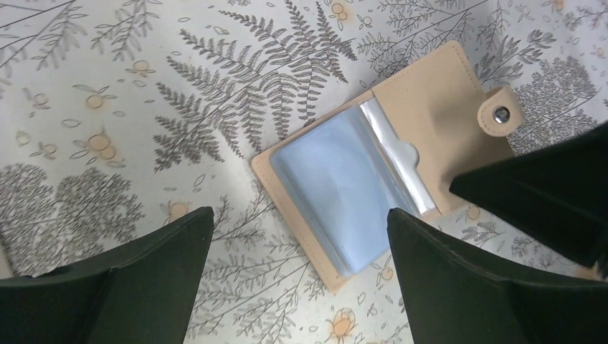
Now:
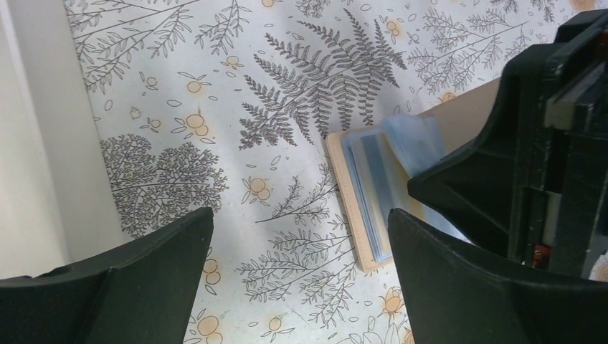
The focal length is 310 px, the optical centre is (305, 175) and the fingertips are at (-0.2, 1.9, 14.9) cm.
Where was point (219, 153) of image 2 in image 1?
[130, 177]
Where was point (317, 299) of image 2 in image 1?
[254, 329]
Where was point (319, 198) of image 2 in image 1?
[253, 219]
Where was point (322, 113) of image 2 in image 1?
[253, 121]
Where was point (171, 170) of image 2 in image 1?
[74, 201]
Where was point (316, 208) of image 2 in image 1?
[250, 231]
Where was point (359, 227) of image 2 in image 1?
[312, 245]
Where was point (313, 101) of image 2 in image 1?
[242, 107]
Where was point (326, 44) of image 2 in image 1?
[257, 37]
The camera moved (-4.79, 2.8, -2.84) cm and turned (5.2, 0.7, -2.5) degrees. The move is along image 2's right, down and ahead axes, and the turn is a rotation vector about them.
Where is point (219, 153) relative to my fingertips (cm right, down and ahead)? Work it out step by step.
Match in image 1: (130, 177)
Lens distortion: small
Corrected for the turn = (130, 177) rotated by (-5.2, -0.7, 2.5) degrees = (124, 198)
Shift in x = 124 - 219 = -95 px
Pixels from centre = 124 - 305 = -181 px
Depth = (focal length * move right - pixels from centre * move ahead) / shift = (310 * (-4.79) - (-181) * (-2.84)) / (-95) = (-1484.9 - 514.04) / (-95) = -1998.94 / (-95) = 21.0 cm
Right of the camera = (x - centre x) * depth / focal length = (219 - 305) * 21.0 / 310 = -5.8 cm
Down from the camera = (y - centre y) * depth / focal length = (153 - 175) * 21.0 / 310 = -1.5 cm
Offset = (right, down, depth) - fingertips = (-5.8, -1.5, 21.0) - (-0.2, 1.9, 14.9) = (-5.6, -3.4, 6.1) cm
Between the fingers? no
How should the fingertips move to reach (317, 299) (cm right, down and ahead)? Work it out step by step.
Match in image 1: (254, 329)
Lens distortion: small
Corrected for the turn = (254, 329) rotated by (-5.2, -0.7, 2.5) degrees = (240, 364)
Shift in x = 240 - 317 = -77 px
Pixels from centre = 240 - 305 = -65 px
Depth = (focal length * move right - pixels from centre * move ahead) / shift = (310 * (-4.79) - (-65) * (-2.84)) / (-77) = (-1484.9 - 184.6) / (-77) = -1669.5 / (-77) = 21.7 cm
Right of the camera = (x - centre x) * depth / focal length = (317 - 305) * 21.7 / 310 = 0.8 cm
Down from the camera = (y - centre y) * depth / focal length = (299 - 175) * 21.7 / 310 = 8.7 cm
Offset = (right, down, depth) - fingertips = (0.8, 8.7, 21.7) - (-0.2, 1.9, 14.9) = (1.0, 6.8, 6.8) cm
Between the fingers? no
